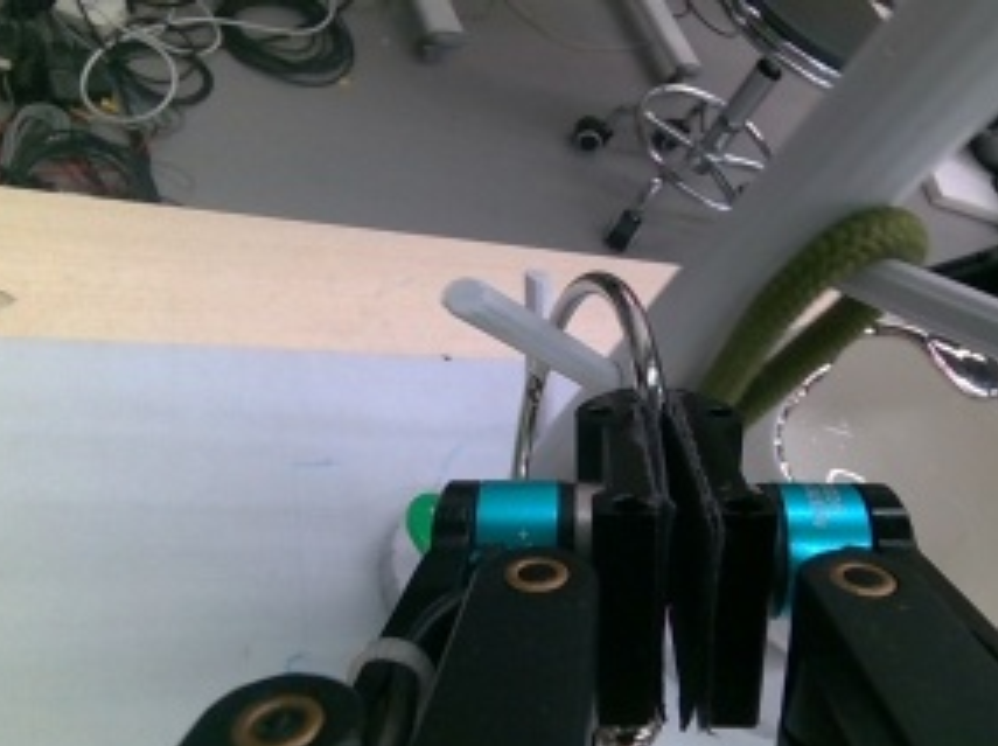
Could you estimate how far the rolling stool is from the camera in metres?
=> about 1.421m
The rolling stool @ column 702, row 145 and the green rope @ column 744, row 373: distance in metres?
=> about 1.390m
